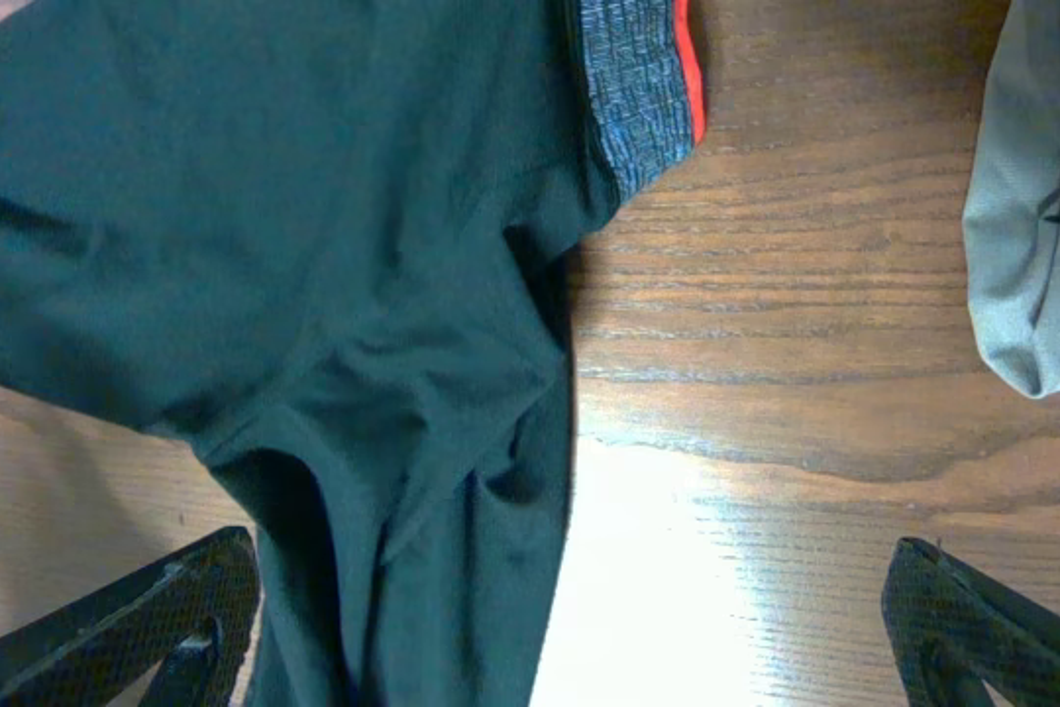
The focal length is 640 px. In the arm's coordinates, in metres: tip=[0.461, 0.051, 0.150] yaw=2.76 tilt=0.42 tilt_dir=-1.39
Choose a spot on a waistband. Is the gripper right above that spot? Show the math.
Waistband: at (644, 85)
Where the gripper would land: (667, 410)
Offset right in the image ≈ -0.007 m
Offset up in the image ≈ 0.116 m
Image right, in the arm's axes = (cos(yaw), sin(yaw)) = (cos(2.76), sin(2.76)) = (-0.928, 0.372)
Image up, in the arm's axes = (-sin(yaw), cos(yaw)) = (-0.372, -0.928)
Move = offset right · image right + offset up · image up = -0.007 · (-0.928, 0.372) + 0.116 · (-0.372, -0.928) = (-0.037, -0.110) m
Goal = tip + move = (0.461, 0.051) + (-0.037, -0.110) = (0.424, -0.059) m
Distance to move = √((-0.037)² + (-0.110)²) = 0.116 m
Lined up (within 0.02 m)? 0.116 ≥ 0.02, so no
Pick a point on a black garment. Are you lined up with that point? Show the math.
Black garment: at (283, 185)
Where the gripper would land: (667, 410)
Offset right in the image ≈ -0.170 m
Offset up in the image ≈ 0.093 m
Image right, in the arm's axes = (cos(yaw), sin(yaw)) = (cos(2.76), sin(2.76)) = (-0.928, 0.372)
Image up, in the arm's axes = (-sin(yaw), cos(yaw)) = (-0.372, -0.928)
Move = offset right · image right + offset up · image up = -0.170 · (-0.928, 0.372) + 0.093 · (-0.372, -0.928) = (0.123, -0.150) m
Goal = tip + move = (0.461, 0.051) + (0.123, -0.150) = (0.584, -0.099) m
Distance to move = √(0.123² + (-0.150)²) = 0.194 m
Lined up (within 0.02 m)? 0.194 ≥ 0.02, so no
